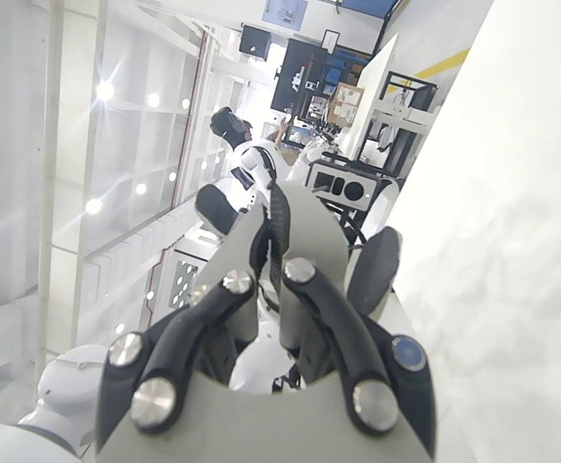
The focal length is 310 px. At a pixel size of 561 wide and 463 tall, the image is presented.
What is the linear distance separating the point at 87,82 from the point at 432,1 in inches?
170.67

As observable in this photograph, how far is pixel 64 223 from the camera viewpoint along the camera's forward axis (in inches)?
172.92

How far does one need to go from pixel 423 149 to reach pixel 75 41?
508.8 cm

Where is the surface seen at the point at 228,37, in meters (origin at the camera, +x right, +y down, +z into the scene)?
(-1.019, -4.017, 5.513)

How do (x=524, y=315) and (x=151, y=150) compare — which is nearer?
(x=524, y=315)

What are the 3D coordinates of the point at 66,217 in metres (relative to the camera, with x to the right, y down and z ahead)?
(-3.313, -0.250, 4.369)

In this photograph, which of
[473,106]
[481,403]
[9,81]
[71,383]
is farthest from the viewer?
[9,81]

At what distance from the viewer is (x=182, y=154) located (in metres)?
6.125

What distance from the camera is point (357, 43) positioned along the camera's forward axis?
3.593 metres

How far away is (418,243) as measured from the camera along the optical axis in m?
0.439

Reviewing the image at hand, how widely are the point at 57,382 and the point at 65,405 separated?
0.034 metres

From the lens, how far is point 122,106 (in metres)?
4.603

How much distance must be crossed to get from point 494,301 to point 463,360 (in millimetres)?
64

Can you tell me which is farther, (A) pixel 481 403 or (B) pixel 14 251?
(B) pixel 14 251

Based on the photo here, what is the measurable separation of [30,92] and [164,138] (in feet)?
6.991

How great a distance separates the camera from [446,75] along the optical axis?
1725mm

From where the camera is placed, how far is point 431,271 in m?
0.388

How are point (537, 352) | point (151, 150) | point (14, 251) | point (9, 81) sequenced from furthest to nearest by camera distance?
point (151, 150) → point (14, 251) → point (9, 81) → point (537, 352)

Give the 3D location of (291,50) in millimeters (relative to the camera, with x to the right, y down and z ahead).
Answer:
(173, -2288, 3393)

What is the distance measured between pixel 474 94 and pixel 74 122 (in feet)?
16.627

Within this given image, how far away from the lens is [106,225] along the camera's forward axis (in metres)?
5.252

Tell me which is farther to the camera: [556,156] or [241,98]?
[241,98]

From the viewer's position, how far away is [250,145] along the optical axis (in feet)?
5.329
